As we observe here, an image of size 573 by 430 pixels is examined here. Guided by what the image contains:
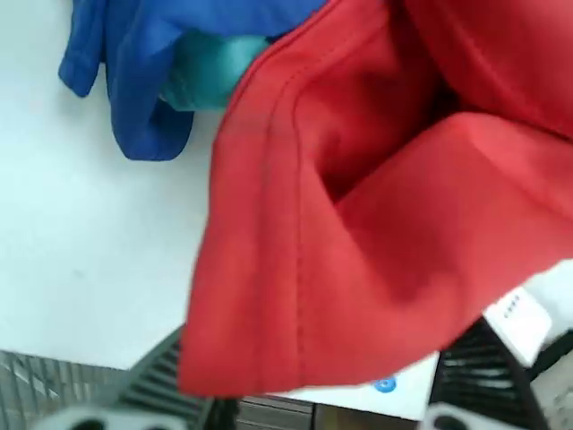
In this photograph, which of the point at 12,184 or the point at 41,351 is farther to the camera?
the point at 41,351

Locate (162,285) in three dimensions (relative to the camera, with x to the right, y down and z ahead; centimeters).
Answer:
(-7.9, 4.4, 25.4)

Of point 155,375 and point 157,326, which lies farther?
point 157,326

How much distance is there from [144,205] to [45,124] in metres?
0.070

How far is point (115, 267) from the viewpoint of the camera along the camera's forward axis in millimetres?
255

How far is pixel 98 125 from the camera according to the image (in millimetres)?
226

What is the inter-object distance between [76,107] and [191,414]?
200 millimetres

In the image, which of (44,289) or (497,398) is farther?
(44,289)

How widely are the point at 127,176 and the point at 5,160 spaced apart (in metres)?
0.076

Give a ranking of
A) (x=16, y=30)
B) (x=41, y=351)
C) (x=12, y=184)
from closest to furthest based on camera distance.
(x=16, y=30) → (x=12, y=184) → (x=41, y=351)

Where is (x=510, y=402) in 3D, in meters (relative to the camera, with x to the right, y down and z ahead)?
(0.044, 0.037, 0.079)

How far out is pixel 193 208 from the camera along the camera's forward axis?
0.772 ft

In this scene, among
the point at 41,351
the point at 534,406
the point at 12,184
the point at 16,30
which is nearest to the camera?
the point at 534,406

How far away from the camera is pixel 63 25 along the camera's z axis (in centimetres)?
21.0

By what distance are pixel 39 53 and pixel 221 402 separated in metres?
0.218

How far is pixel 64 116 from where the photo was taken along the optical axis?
227 millimetres

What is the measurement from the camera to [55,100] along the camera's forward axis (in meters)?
0.224

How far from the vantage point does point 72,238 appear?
252mm

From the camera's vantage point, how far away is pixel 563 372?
0.229m

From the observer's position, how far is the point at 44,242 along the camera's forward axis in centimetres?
25.5

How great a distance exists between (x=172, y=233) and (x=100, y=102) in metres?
0.082

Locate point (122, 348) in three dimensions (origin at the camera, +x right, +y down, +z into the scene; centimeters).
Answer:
(-11.2, 9.0, 27.5)

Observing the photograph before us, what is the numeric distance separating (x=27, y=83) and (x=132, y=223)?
94 mm
